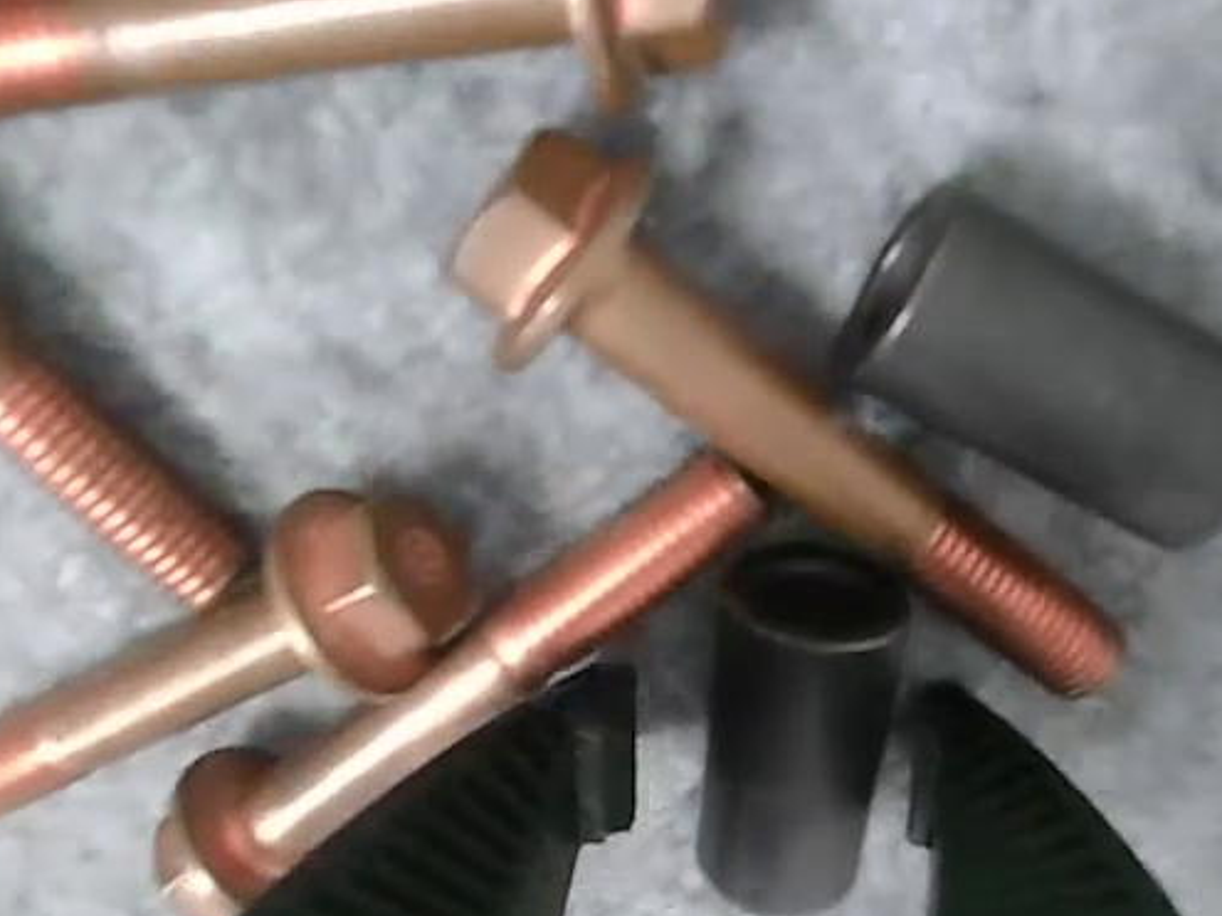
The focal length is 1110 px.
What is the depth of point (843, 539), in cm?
11.1
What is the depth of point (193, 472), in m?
0.111
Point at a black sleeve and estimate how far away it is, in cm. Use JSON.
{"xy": [801, 722], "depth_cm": 10.1}
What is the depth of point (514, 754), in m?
0.108
